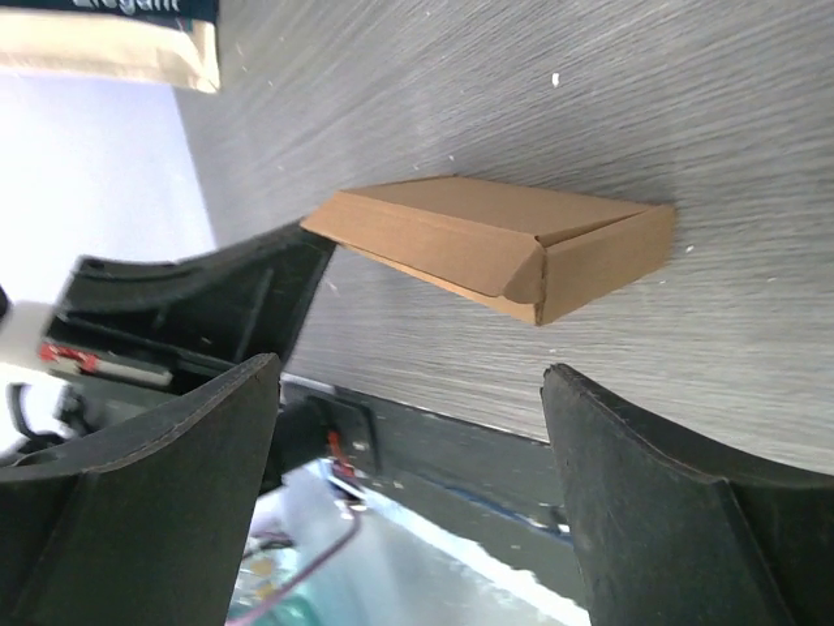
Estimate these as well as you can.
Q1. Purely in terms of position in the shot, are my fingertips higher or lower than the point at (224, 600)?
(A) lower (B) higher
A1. B

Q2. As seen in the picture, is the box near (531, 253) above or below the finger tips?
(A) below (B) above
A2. B

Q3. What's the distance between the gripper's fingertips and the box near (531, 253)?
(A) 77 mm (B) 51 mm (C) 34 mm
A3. B

